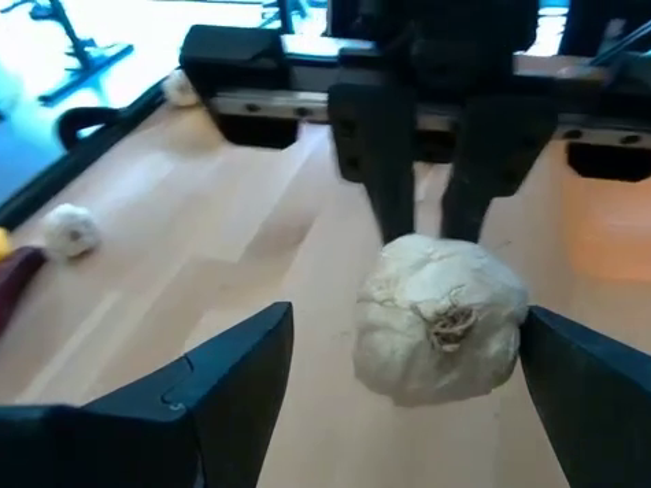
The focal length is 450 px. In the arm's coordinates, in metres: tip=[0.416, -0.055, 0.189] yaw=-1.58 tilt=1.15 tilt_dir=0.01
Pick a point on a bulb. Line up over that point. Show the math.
Bulb: at (440, 336)
Going straight down, the gripper lands at: (405, 328)
Error right in the image ≈ 0.005 m
Error up in the image ≈ -0.014 m
Image right, in the arm's axes = (cos(yaw), sin(yaw)) = (cos(-1.58), sin(-1.58)) = (-0.009, -1.000)
Image up, in the arm's axes = (-sin(yaw), cos(yaw)) = (1.000, -0.009)
Move = error right × image right + error up × image up = 0.005 × (-0.009, -1.000) + (-0.014) × (1.000, -0.009) = (-0.014, -0.005) m
Goal = tip + move = (0.416, -0.055) + (-0.014, -0.005) = (0.402, -0.060) m
Length of the move = √((-0.014)² + (-0.005)²) = 0.015 m
Already lined up (within 0.02 m)? 0.015 < 0.02, so yes
